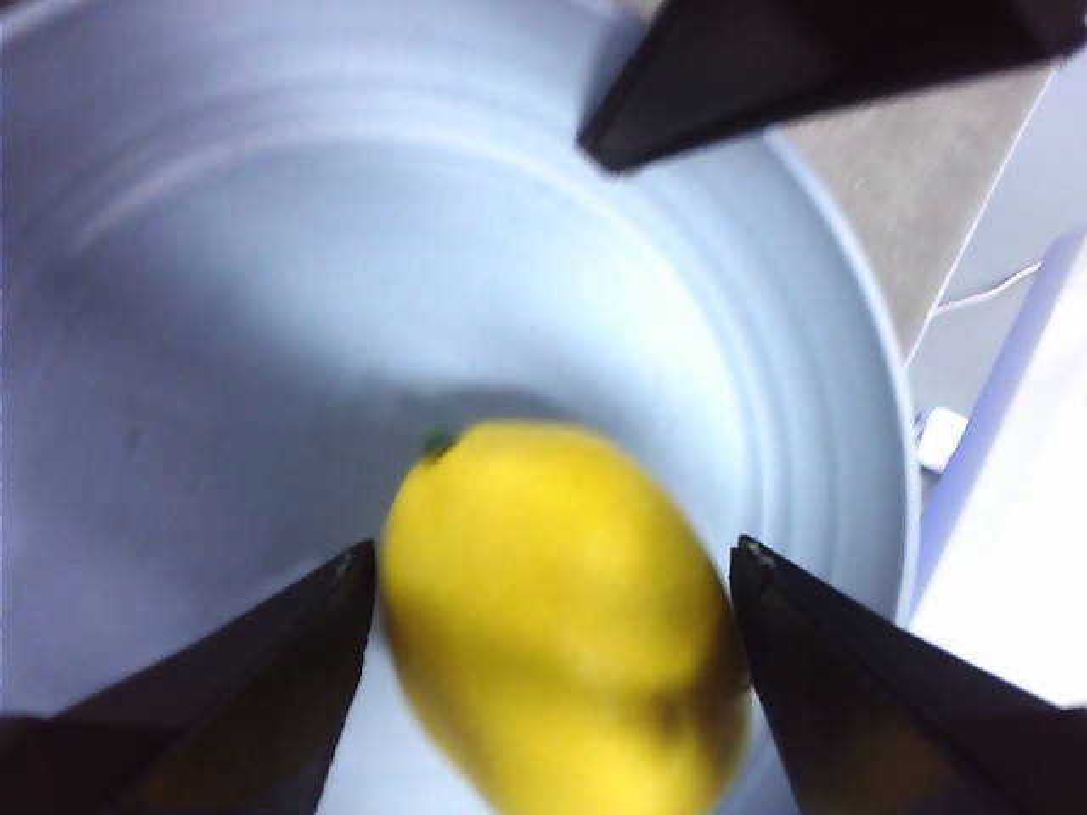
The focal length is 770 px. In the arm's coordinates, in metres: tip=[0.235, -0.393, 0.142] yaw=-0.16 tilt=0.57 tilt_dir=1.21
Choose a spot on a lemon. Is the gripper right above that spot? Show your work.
Lemon: pixel (561, 629)
Going straight down, the gripper lands at: (555, 564)
Gap right in the picture ~ -0.002 m
Gap up in the picture ~ -0.009 m
Picture right, in the arm's axes = (cos(yaw), sin(yaw)) = (cos(-0.16), sin(-0.16)) = (0.987, -0.159)
Picture up, in the arm's axes = (-sin(yaw), cos(yaw)) = (0.159, 0.987)
Move = gap right * picture right + gap up * picture up = -0.002 * (0.987, -0.159) + (-0.009) * (0.159, 0.987) = (-0.003, -0.009) m
Target = tip + move = (0.235, -0.393) + (-0.003, -0.009) = (0.232, -0.402) m
Distance to move = sqrt((-0.003)**2 + (-0.009)**2) = 0.009 m
Lined up (within 0.02 m)? 0.009 < 0.02, so yes
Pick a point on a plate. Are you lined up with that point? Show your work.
Plate: pixel (255, 255)
Going straight down, the gripper lands at: (555, 564)
Gap right in the picture ~ -0.061 m
Gap up in the picture ~ 0.067 m
Picture right, in the arm's axes = (cos(yaw), sin(yaw)) = (cos(-0.16), sin(-0.16)) = (0.987, -0.159)
Picture up, in the arm's axes = (-sin(yaw), cos(yaw)) = (0.159, 0.987)
Move = gap right * picture right + gap up * picture up = -0.061 * (0.987, -0.159) + 0.067 * (0.159, 0.987) = (-0.050, 0.076) m
Target = tip + move = (0.235, -0.393) + (-0.050, 0.076) = (0.185, -0.317) m
Distance to move = sqrt((-0.050)**2 + 0.076**2) = 0.091 m
Lined up (within 0.02 m)? 0.091 >= 0.02, so no
